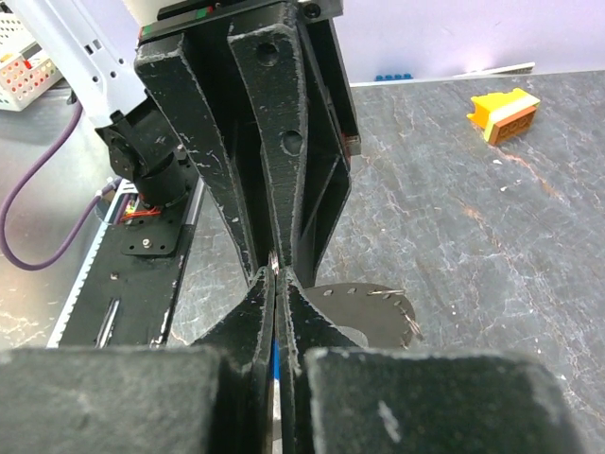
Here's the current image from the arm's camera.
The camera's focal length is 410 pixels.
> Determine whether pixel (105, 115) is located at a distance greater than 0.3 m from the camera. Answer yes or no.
yes
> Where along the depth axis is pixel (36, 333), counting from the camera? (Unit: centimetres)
approximately 43.1 cm
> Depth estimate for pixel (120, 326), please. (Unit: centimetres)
approximately 42.8 cm
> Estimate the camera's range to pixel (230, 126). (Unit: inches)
approximately 6.3 in
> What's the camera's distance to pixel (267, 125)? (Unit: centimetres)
approximately 14.7 cm
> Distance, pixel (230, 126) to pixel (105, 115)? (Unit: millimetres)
approximately 303 mm
